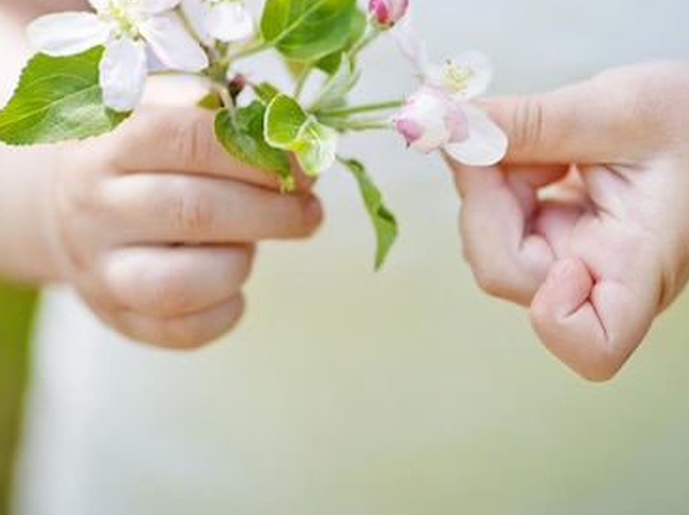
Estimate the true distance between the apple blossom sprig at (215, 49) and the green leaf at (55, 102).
3.8 cm

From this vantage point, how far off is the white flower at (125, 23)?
43.6 cm

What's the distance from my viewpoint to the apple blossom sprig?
45.5 cm

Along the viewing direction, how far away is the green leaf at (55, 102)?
43.5 cm

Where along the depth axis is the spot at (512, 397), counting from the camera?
63.3 cm

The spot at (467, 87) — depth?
45.7 cm

